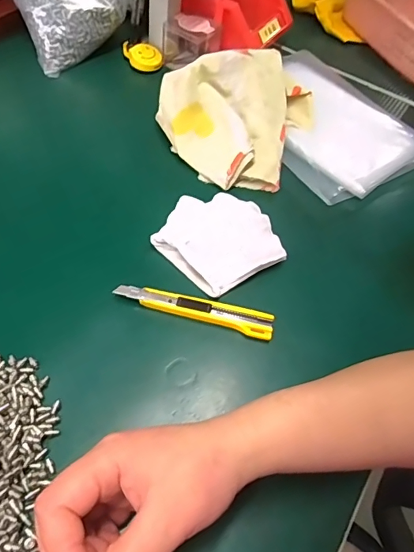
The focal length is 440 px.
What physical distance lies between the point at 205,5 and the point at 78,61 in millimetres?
179

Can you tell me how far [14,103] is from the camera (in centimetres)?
55.6

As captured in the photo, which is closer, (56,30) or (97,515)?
(97,515)

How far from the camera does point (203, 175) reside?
0.472 m

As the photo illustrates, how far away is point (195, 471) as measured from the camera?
226 mm

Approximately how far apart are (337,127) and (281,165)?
0.356 feet

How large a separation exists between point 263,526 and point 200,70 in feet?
1.452

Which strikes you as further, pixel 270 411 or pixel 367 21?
pixel 367 21

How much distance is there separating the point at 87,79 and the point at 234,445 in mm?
521

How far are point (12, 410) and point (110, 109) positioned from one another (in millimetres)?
398

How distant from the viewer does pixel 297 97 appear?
531 millimetres

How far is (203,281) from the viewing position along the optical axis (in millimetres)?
388

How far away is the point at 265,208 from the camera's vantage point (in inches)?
18.52

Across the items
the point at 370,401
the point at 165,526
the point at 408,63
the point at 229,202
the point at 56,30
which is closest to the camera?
the point at 165,526

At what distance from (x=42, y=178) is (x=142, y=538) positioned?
1.408ft

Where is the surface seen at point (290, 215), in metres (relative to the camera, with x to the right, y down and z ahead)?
(0.088, -0.064, 0.464)

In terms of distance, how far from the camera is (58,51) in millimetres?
552

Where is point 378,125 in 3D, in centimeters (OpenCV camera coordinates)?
(21.2, -18.7, 54.3)

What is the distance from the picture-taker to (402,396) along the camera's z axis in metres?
0.288

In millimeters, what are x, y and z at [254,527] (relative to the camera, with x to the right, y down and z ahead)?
(31, 163, 284)

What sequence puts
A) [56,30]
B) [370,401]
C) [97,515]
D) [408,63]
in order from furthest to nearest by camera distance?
[408,63]
[56,30]
[370,401]
[97,515]

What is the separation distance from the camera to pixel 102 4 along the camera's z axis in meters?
0.541
